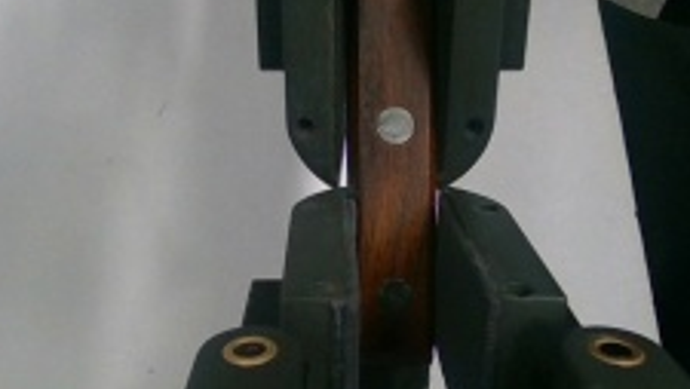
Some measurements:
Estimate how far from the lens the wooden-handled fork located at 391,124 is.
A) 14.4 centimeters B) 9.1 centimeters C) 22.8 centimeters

B

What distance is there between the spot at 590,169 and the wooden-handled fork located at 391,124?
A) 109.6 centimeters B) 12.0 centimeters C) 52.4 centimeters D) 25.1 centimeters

B

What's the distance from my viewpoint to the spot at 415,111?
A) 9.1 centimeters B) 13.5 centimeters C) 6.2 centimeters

A

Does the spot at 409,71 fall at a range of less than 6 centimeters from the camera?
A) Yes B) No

B

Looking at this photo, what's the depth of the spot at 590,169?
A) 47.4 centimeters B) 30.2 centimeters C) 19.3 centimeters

C

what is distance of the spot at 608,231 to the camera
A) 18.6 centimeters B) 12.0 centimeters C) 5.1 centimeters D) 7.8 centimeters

A

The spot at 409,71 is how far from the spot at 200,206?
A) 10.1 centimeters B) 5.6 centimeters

A

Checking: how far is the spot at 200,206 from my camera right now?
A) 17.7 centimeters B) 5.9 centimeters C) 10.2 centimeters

A

